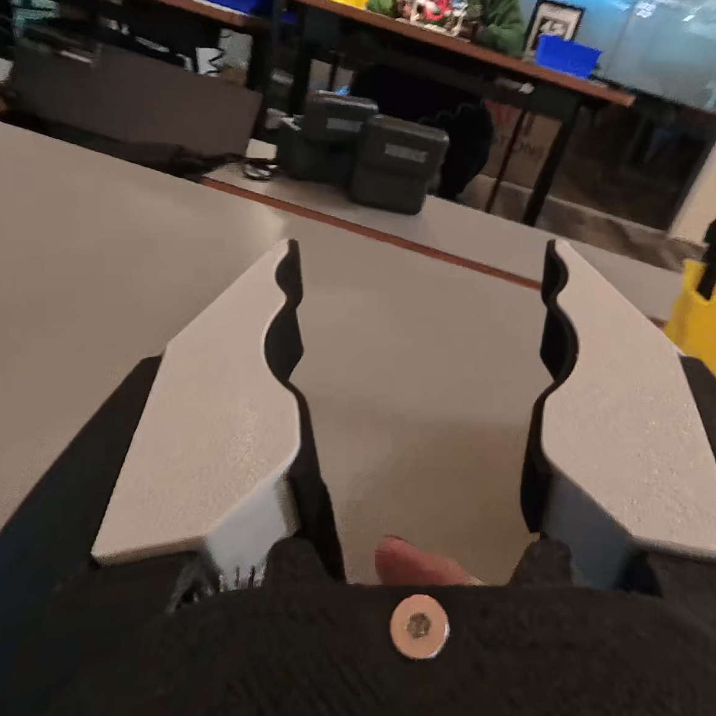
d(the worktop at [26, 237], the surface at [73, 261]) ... 3.7 centimetres.
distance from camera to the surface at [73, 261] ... 29.4 centimetres.
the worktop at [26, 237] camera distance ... 30.4 centimetres.
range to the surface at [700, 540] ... 6.0 centimetres.
